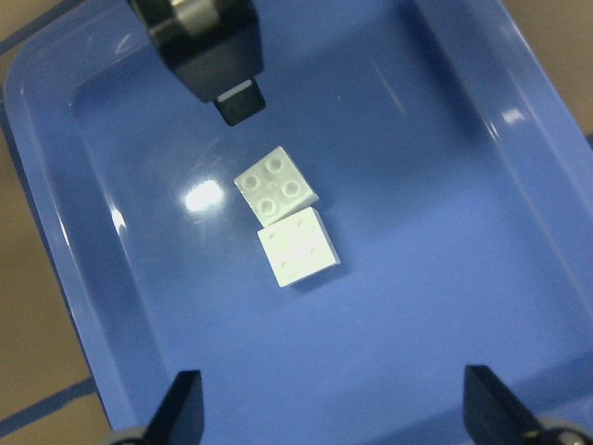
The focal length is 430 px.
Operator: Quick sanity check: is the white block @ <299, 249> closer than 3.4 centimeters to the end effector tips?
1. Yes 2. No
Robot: 2
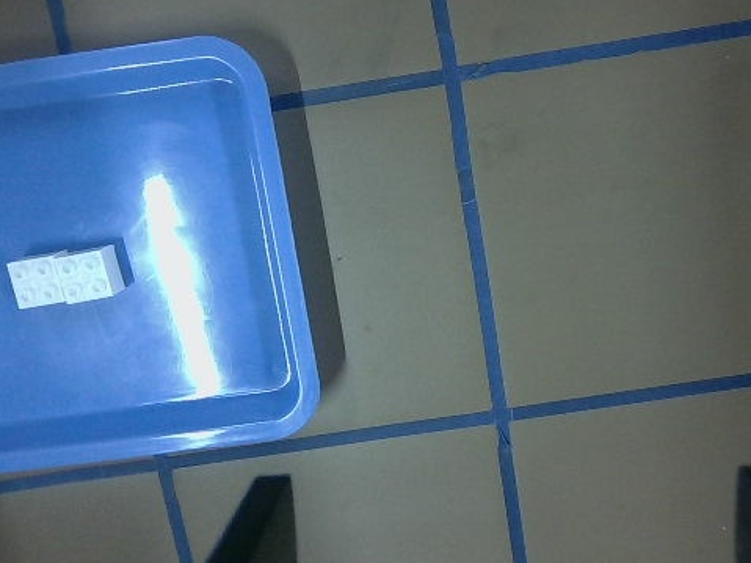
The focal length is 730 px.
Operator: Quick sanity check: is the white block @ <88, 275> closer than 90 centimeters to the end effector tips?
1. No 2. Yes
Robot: 2
